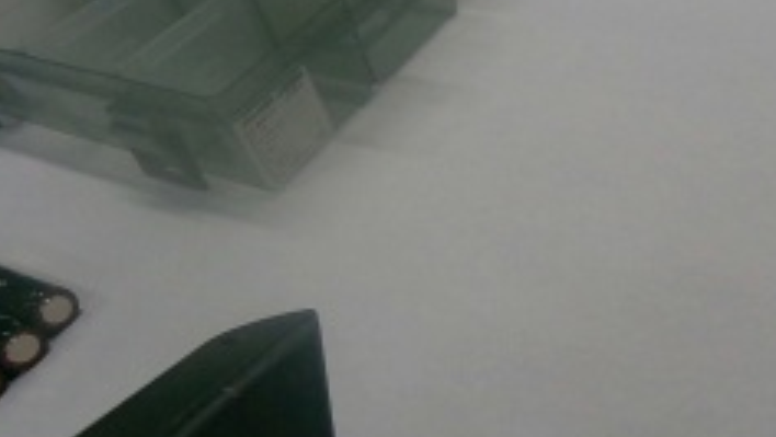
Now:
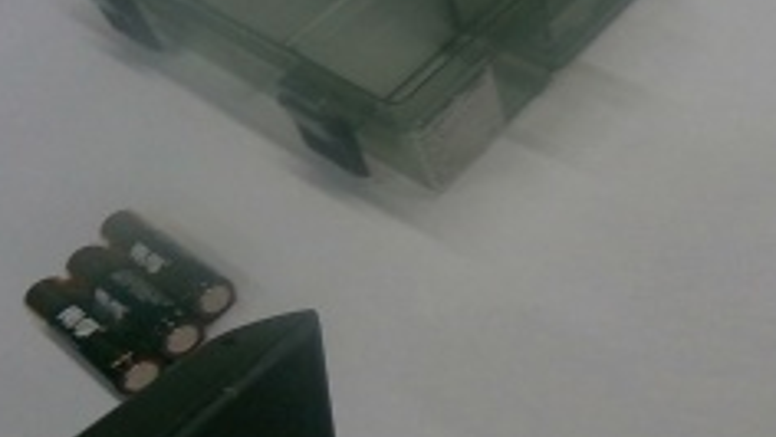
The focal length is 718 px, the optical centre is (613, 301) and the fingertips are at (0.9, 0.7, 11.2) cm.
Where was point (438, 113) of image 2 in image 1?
[261, 109]
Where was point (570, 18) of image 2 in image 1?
[380, 29]
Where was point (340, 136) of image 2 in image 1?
[172, 148]
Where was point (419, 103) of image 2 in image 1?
[238, 97]
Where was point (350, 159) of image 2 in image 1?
[187, 175]
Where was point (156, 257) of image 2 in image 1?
out of view
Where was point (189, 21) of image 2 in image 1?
[19, 82]
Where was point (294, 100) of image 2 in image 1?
[123, 122]
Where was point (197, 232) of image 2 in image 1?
[37, 263]
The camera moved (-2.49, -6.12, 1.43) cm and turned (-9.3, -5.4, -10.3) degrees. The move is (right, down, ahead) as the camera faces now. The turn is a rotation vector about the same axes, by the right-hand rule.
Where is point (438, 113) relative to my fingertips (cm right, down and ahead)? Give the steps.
In image 1: (261, 109)
Lens distortion: small
With the camera's turn undone = (261, 109) rotated by (9.3, 5.4, 10.3) degrees = (372, -69)
Shift in y = -69 - 113 = -182 px
Pixels from centre = -69 - 301 = -370 px
Depth = (focal length × move down - pixels from centre × move ahead) / shift = (718 × (-6.12) - (-370) × 1.43) / (-182) = (-4394.16 - (-529.1)) / (-182) = -3865.06 / (-182) = 21.2 cm
Right of the camera = (x - centre x) × depth / focal length = (438 - 613) × 21.2 / 718 = -5.2 cm
Down from the camera = (y - centre y) × depth / focal length = (113 - 301) × 21.2 / 718 = -5.6 cm
Offset = (right, down, depth) - fingertips = (-5.2, -5.6, 21.2) - (0.9, 0.7, 11.2) = (-6.1, -6.3, 10.0) cm
Would the fingertips close on that exact spot? no
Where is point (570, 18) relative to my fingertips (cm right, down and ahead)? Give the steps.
In image 1: (380, 29)
Lens distortion: small
With the camera's turn undone = (380, 29) rotated by (9.3, 5.4, 10.3) degrees = (502, -140)
Shift in y = -140 - 18 = -158 px
Pixels from centre = -140 - 301 = -441 px
Depth = (focal length × move down - pixels from centre × move ahead) / shift = (718 × (-6.12) - (-441) × 1.43) / (-158) = (-4394.16 - (-630.63)) / (-158) = -3763.53 / (-158) = 23.8 cm
Right of the camera = (x - centre x) × depth / focal length = (570 - 613) × 23.8 / 718 = -1.4 cm
Down from the camera = (y - centre y) × depth / focal length = (18 - 301) × 23.8 / 718 = -9.4 cm
Offset = (right, down, depth) - fingertips = (-1.4, -9.4, 23.8) - (0.9, 0.7, 11.2) = (-2.3, -10.1, 12.6) cm
Would the fingertips close on that exact spot? no
